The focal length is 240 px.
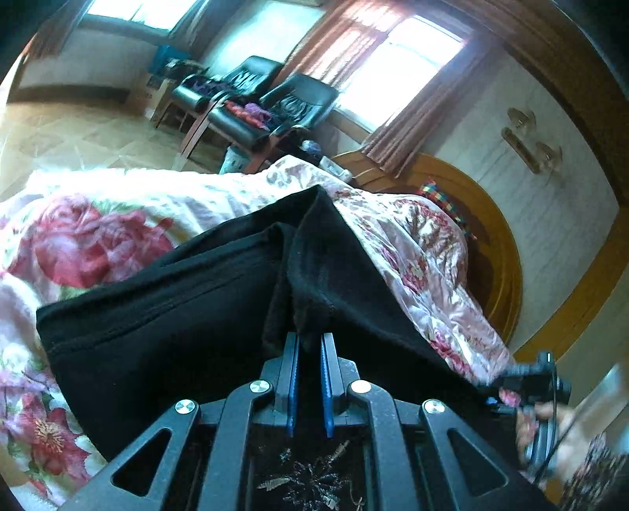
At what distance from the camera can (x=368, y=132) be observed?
5.473 ft

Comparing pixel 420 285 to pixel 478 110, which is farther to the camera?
pixel 478 110

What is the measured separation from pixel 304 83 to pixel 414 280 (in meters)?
1.967

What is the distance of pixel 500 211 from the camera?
141.0 centimetres

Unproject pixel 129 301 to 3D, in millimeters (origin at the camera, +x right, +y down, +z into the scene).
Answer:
(-93, 14, 99)

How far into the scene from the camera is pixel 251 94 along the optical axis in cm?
168.3

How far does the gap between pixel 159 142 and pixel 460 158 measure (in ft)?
7.917

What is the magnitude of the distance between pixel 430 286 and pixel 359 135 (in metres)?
1.569

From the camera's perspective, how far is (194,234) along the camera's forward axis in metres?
0.168

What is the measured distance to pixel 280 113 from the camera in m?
1.697

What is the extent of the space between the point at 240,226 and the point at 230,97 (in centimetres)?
190.8

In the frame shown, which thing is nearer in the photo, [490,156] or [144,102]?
[490,156]

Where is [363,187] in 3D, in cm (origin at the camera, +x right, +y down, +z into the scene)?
(42.1, -67.5, 176.2)

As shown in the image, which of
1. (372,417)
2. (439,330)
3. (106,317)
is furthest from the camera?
(439,330)

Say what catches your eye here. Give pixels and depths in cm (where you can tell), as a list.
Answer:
- bed [425, 251]
- black pants [165, 334]: 10.3 cm

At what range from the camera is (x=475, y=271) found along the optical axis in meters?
1.594

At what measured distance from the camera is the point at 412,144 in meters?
1.492

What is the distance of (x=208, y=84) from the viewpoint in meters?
1.522
